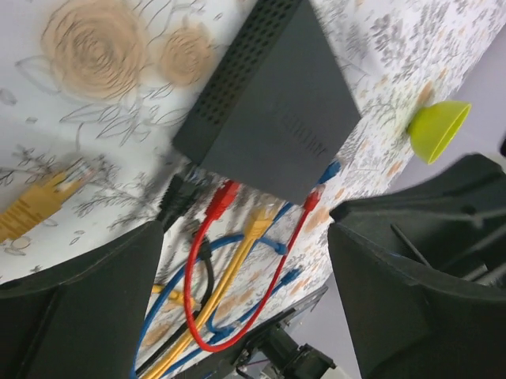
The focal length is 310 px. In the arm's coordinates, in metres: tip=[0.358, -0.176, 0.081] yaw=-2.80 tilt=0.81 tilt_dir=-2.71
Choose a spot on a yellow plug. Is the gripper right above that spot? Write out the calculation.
Yellow plug: at (41, 201)
Where the gripper would land: (185, 183)
Gap right in the picture: about -0.062 m
Gap up in the picture: about 0.026 m, ignoring height (the point only appears below the landing spot because of the viewpoint)
Picture right, in the arm's axes = (cos(yaw), sin(yaw)) = (cos(-2.80), sin(-2.80)) = (-0.942, -0.335)
Picture up, in the arm's axes = (-sin(yaw), cos(yaw)) = (0.335, -0.942)
Move = gap right * picture right + gap up * picture up = -0.062 * (-0.942, -0.335) + 0.026 * (0.335, -0.942) = (0.067, -0.004) m
New position = tip + move = (0.358, -0.176) + (0.067, -0.004) = (0.425, -0.180) m
Length of the move = sqrt(0.067^2 + (-0.004)^2) = 0.067 m
Lined up (within 0.02 m)? 0.067 >= 0.02, so no
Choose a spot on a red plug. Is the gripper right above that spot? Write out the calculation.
Red plug: at (225, 193)
Where the gripper would land: (185, 183)
Gap right in the picture: about 0.029 m
Gap up in the picture: about -0.029 m
Picture right, in the arm's axes = (cos(yaw), sin(yaw)) = (cos(-2.80), sin(-2.80)) = (-0.942, -0.335)
Picture up, in the arm's axes = (-sin(yaw), cos(yaw)) = (0.335, -0.942)
Move = gap right * picture right + gap up * picture up = 0.029 * (-0.942, -0.335) + (-0.029) * (0.335, -0.942) = (-0.037, 0.018) m
New position = tip + move = (0.358, -0.176) + (-0.037, 0.018) = (0.321, -0.158) m
Length of the move = sqrt((-0.037)^2 + 0.018^2) = 0.041 m
Lined up (within 0.02 m)? 0.041 >= 0.02, so no
